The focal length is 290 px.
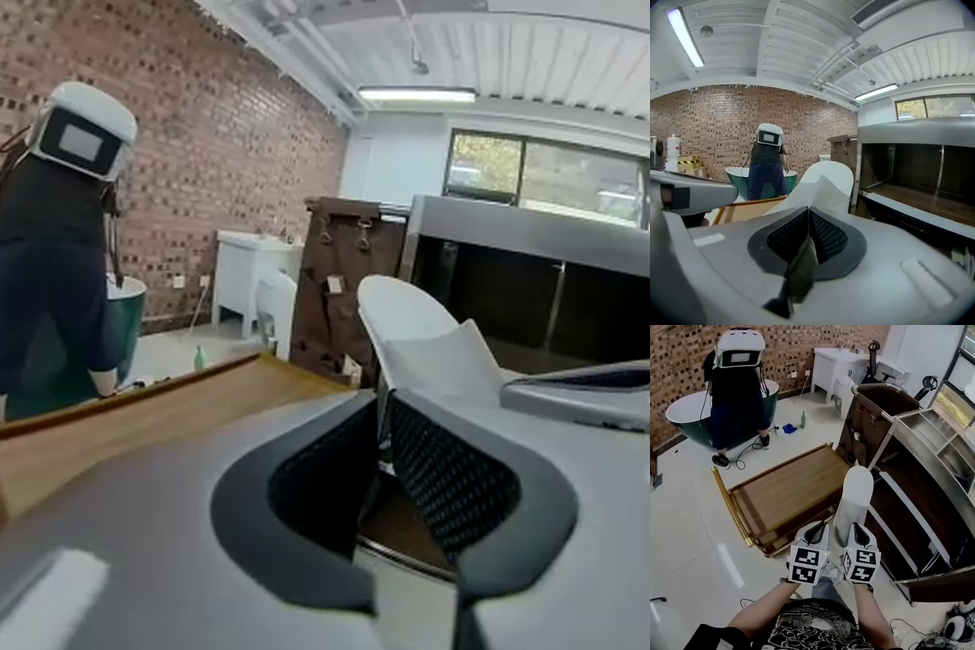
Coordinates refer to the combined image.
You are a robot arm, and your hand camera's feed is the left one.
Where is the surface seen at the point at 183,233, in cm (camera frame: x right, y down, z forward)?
(-111.6, -65.8, 211.3)

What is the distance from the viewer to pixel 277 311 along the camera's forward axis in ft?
6.585

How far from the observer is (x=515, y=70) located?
1.660 m

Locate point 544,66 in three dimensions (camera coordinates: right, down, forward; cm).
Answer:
(196.6, -232.5, 144.1)

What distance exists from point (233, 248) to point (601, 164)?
4.287 m

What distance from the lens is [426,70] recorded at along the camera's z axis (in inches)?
67.61

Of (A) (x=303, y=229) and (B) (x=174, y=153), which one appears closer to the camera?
(B) (x=174, y=153)

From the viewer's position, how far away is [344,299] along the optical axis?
0.585m

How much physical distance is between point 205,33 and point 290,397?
252.4cm

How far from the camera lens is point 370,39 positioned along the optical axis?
6.027 feet

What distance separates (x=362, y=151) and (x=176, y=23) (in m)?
2.715

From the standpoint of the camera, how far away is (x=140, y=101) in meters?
1.396

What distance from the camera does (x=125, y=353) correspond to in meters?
1.442

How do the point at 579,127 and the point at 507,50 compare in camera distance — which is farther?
the point at 579,127

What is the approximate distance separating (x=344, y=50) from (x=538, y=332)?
3.182m

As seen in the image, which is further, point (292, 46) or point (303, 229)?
point (303, 229)

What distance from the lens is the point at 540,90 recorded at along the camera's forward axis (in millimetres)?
1822
